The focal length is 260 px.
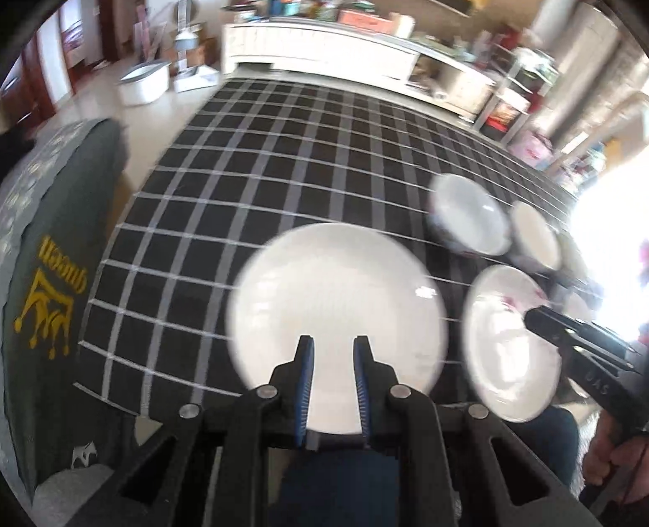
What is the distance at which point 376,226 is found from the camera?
11.29 inches

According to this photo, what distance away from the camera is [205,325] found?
0.671ft

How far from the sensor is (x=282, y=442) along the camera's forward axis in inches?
2.43

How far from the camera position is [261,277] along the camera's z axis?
207mm

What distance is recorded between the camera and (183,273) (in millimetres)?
222

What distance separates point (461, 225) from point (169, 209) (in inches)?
13.99

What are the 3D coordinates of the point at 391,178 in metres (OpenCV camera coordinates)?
(0.091, -0.118, 0.331)

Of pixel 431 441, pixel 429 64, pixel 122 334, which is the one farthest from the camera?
pixel 429 64

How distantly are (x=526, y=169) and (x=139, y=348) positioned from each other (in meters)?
0.84

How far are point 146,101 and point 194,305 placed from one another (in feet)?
5.04

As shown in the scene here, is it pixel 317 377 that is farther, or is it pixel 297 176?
pixel 297 176

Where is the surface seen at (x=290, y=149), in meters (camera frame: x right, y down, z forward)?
(-0.046, -0.155, 0.322)

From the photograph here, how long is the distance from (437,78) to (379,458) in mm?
2080

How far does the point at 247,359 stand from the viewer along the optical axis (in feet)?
0.57

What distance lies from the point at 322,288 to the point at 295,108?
0.32 m

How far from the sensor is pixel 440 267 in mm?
279

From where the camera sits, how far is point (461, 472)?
4.6cm

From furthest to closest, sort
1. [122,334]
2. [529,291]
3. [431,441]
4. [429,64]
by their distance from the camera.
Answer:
[429,64] > [529,291] > [122,334] > [431,441]

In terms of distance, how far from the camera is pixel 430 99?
4.425ft

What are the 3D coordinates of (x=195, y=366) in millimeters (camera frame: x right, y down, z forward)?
(-111, 87, 187)

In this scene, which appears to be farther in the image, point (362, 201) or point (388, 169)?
point (388, 169)

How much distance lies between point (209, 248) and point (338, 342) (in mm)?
153

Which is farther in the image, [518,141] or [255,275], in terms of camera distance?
[518,141]
